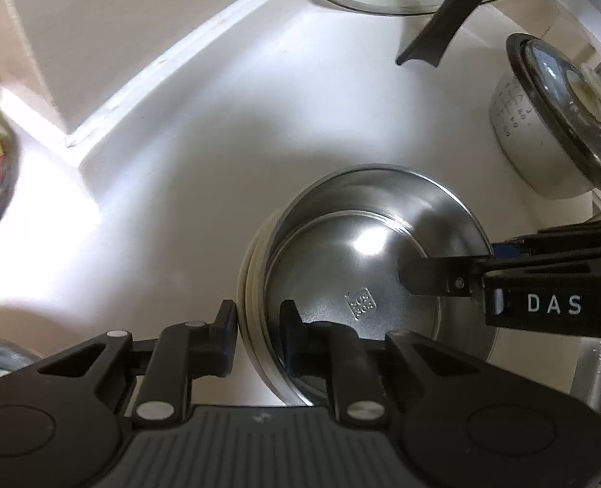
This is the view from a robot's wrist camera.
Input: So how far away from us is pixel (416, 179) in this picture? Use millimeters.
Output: 177 millimeters
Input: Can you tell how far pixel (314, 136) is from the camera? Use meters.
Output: 0.274 meters
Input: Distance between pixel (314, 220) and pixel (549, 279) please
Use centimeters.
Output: 11.9 centimeters
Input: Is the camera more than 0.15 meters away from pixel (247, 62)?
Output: Yes
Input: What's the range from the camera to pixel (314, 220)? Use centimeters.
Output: 18.6 centimeters
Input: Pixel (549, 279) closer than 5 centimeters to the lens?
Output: No
